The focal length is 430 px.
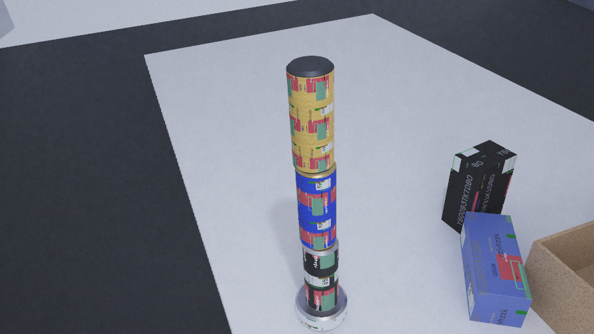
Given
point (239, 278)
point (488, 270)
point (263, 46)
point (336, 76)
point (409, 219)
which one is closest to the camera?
point (488, 270)

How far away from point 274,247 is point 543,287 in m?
0.465

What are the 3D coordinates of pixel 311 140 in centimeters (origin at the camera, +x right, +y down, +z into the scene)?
(1.6, -3.0, 49.9)

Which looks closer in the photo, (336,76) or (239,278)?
(239,278)

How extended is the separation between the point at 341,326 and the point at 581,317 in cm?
34.6

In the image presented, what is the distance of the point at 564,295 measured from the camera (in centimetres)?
63.5

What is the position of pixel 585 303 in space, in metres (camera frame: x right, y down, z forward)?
(0.402, 0.191, 0.603)

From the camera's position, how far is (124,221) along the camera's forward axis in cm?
192.6

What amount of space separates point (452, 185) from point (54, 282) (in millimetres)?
1542

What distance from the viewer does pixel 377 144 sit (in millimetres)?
1134

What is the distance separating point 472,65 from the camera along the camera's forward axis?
4.965ft

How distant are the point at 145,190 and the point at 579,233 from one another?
1847mm

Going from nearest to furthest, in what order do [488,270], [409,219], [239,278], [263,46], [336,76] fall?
[488,270]
[239,278]
[409,219]
[336,76]
[263,46]

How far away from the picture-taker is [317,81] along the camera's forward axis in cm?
45.7

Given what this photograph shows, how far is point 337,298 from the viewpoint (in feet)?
2.241

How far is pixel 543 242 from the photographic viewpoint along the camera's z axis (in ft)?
2.190

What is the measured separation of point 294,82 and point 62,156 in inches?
91.85

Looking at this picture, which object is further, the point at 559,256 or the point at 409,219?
the point at 409,219

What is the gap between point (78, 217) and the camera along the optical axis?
1.964 meters

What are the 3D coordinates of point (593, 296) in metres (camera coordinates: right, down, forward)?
(0.402, 0.176, 0.587)

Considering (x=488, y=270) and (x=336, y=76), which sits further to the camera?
(x=336, y=76)

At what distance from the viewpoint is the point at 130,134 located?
2.560m

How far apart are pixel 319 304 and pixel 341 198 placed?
33.1 centimetres
